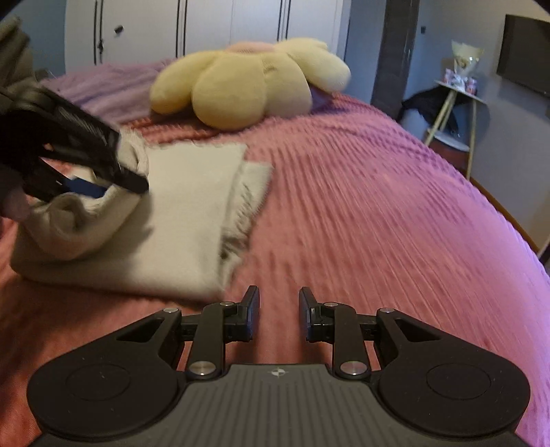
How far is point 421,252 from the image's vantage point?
0.224 m

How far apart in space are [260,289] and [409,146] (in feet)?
1.496

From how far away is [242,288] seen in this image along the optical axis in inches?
7.29

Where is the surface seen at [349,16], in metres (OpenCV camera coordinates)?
(0.561, -1.714, 1.438)

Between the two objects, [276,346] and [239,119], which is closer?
[276,346]

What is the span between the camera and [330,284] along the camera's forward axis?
0.625 feet

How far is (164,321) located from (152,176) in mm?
270

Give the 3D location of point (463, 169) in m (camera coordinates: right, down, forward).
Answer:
(1.507, -0.515, 1.639)

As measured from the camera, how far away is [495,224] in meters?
0.276

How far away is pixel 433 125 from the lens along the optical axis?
5.519ft

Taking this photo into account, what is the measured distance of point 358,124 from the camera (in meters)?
0.535

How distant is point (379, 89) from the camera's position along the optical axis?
2.998 meters

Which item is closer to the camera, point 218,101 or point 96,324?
point 96,324

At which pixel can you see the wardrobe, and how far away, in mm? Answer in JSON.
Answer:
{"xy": [206, 27], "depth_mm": 1450}

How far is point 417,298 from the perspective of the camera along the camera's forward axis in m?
0.180

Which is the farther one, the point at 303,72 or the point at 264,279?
the point at 303,72

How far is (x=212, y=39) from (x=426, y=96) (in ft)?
5.916

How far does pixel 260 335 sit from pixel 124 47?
239.3cm
